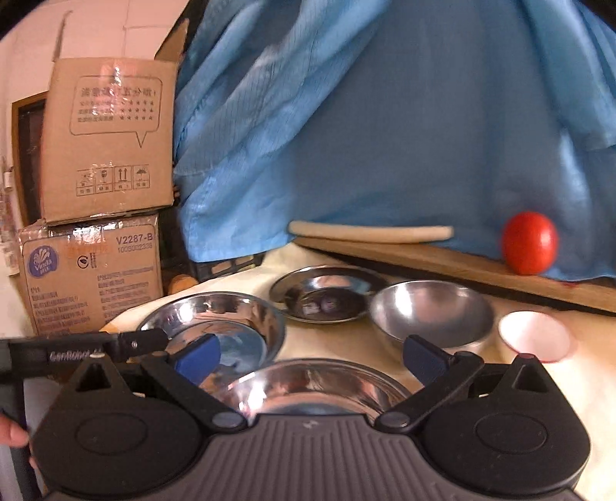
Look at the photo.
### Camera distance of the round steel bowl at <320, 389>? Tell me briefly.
The camera sees the round steel bowl at <320, 389> at a depth of 0.198 metres.

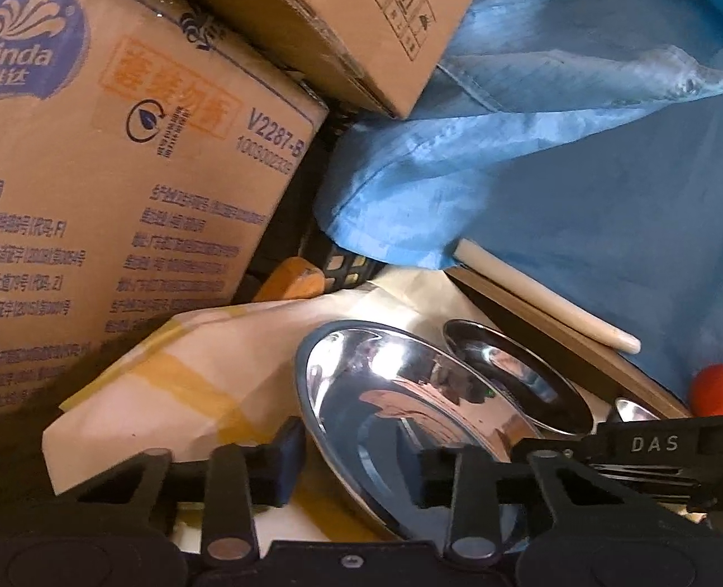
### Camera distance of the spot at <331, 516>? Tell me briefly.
The camera sees the spot at <331, 516> at a depth of 0.127 metres.

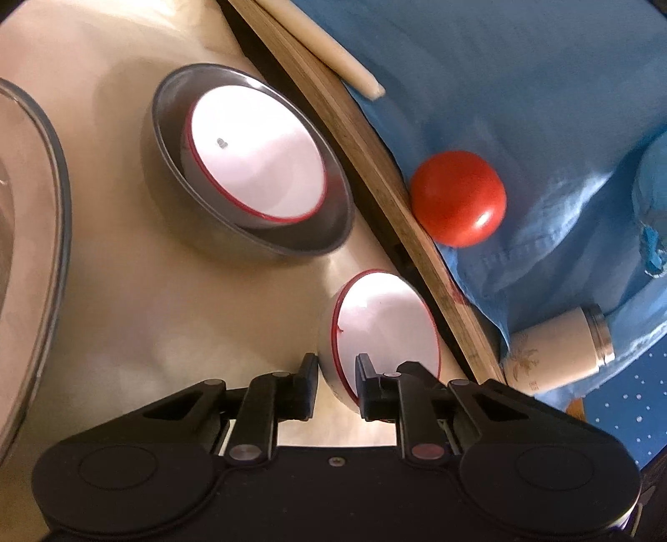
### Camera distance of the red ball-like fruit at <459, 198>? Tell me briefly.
The camera sees the red ball-like fruit at <459, 198> at a depth of 0.187 metres.

